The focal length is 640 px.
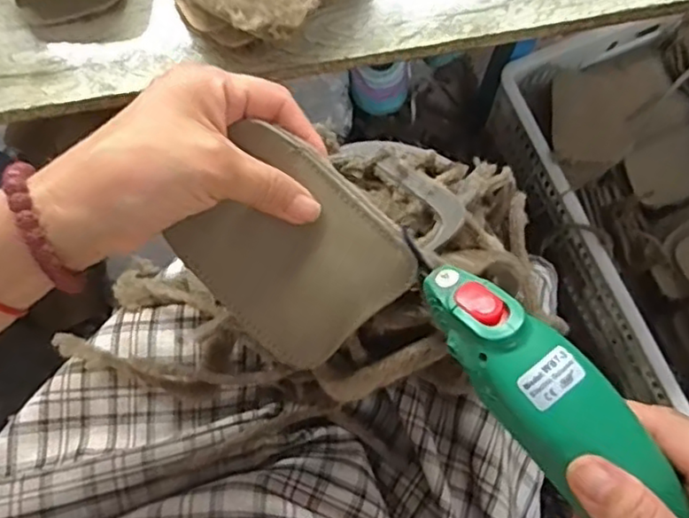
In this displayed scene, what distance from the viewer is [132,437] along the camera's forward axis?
0.40 meters

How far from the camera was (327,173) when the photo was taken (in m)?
0.30

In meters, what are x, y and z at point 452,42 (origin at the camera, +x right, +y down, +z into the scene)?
(0.077, -0.153, 0.448)

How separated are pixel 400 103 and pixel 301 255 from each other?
0.64 meters

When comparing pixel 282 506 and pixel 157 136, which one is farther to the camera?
pixel 282 506

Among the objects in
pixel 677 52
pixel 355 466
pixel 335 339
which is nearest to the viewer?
pixel 335 339

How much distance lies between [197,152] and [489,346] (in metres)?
0.14

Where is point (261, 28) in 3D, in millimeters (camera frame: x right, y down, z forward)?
(-52, -146, 402)

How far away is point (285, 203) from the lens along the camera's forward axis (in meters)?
0.29

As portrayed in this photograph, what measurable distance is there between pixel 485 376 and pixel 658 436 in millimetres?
75

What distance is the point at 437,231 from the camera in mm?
352

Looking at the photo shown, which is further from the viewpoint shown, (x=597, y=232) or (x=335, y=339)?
(x=597, y=232)

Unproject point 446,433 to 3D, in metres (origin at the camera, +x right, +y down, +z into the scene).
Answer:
(0.071, 0.120, 0.439)

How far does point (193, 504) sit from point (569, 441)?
21.3 cm

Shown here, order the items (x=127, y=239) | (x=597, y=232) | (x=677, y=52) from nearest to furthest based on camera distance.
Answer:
(x=127, y=239) < (x=597, y=232) < (x=677, y=52)

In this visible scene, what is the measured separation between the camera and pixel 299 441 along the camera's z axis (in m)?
0.41

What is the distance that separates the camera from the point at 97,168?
0.800ft

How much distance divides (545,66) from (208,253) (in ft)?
2.25

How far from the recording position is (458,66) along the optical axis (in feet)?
3.35

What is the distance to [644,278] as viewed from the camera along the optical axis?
32.40 inches

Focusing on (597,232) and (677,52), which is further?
(677,52)

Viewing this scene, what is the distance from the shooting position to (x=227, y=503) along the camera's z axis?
35.9 centimetres
